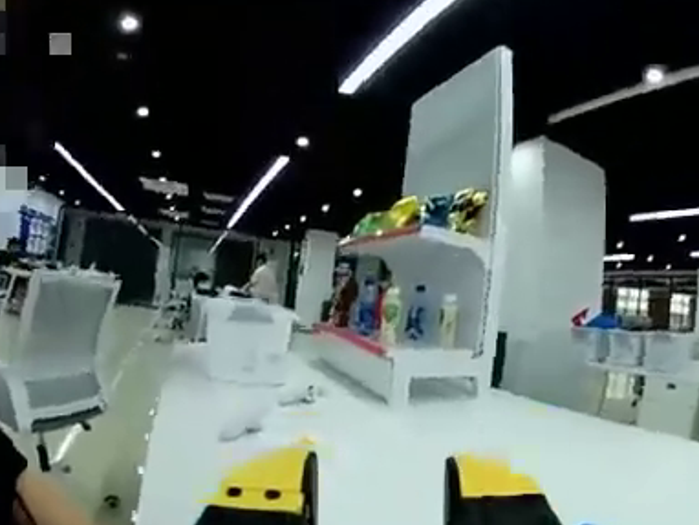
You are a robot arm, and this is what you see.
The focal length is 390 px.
Let me know the depth of the spot at <119, 203>.
Answer:
6.09 m
From the camera's viewpoint, is the spot at <141, 233> closer in than the spot at <473, 6>? Return a boolean.
Answer:
false
For the log: distance between the spot at <189, 489> and the spot at <119, 203>?
Answer:
7.02 m
Camera-to-spot at <189, 489> range?
Answer:
0.47 m
How far away from the viewer does the spot at <154, 233> sit?
Answer:
6.33 m
